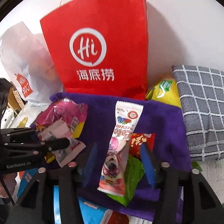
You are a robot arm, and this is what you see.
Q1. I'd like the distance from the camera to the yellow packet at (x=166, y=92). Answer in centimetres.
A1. 21.3 cm.

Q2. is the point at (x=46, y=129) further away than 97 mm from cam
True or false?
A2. True.

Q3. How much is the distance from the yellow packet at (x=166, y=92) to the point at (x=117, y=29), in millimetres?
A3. 165 mm.

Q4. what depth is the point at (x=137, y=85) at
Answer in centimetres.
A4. 21.1 cm.

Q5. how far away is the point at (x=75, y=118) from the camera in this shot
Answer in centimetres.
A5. 21.9 cm.

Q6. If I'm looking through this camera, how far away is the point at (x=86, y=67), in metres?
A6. 0.211 m.

